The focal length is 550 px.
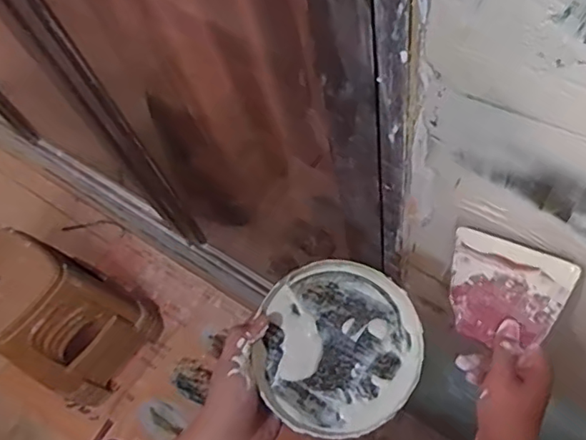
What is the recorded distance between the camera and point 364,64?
19.44 inches

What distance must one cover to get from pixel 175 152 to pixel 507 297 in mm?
1537

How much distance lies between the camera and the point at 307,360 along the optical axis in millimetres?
492

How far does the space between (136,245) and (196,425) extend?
176.6 centimetres

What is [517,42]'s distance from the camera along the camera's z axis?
35.3 centimetres

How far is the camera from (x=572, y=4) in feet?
1.00

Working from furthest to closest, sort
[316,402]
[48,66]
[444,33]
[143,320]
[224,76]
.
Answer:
[143,320] → [224,76] → [48,66] → [316,402] → [444,33]

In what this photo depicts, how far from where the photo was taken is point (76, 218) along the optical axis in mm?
2230

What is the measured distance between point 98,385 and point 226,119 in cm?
96.4

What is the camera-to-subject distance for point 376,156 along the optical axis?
2.024 ft

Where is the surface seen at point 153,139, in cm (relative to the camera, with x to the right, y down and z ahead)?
(-46.0, -26.8, 192.4)

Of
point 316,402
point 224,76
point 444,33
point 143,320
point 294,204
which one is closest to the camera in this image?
point 444,33

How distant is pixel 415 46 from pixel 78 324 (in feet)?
4.91

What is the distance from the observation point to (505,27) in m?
0.35

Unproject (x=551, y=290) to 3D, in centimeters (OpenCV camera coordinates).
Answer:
(24.3, 6.7, 49.6)

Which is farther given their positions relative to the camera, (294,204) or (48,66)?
(294,204)

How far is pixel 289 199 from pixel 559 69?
1.77m

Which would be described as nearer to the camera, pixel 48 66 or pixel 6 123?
pixel 48 66

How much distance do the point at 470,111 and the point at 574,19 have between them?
0.452 ft

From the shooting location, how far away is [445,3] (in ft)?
1.21

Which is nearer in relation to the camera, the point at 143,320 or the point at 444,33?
the point at 444,33

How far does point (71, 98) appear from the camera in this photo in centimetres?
118.3

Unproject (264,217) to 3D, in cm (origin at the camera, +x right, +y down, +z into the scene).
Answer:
(-10.1, -0.9, 212.3)
